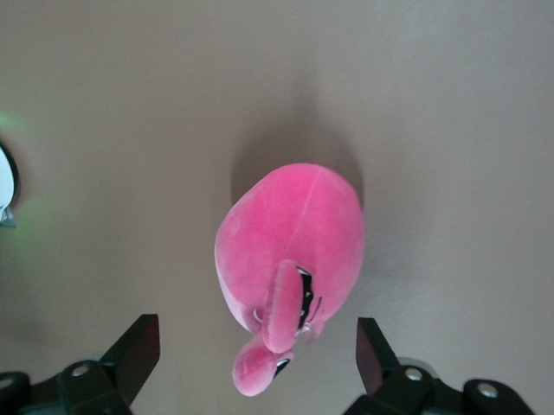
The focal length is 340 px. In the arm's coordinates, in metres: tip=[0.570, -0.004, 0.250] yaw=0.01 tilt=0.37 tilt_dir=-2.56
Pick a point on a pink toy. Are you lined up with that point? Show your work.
Pink toy: at (289, 241)
Spot straight below the gripper: (297, 271)
Offset right in the image ≈ -0.016 m
Offset up in the image ≈ 0.005 m
Image right, in the arm's axes = (cos(yaw), sin(yaw)) = (cos(0.01), sin(0.01)) = (1.000, 0.010)
Image up, in the arm's axes = (-sin(yaw), cos(yaw)) = (-0.010, 1.000)
Move = offset right × image right + offset up × image up = -0.016 × (1.000, 0.010) + 0.005 × (-0.010, 1.000) = (-0.016, 0.005) m
New position = tip + move = (0.570, -0.004) + (-0.016, 0.005) = (0.554, 0.001) m
Length of the move = √((-0.016)² + 0.005²) = 0.017 m
Lined up (within 0.02 m)? 0.017 < 0.02, so yes
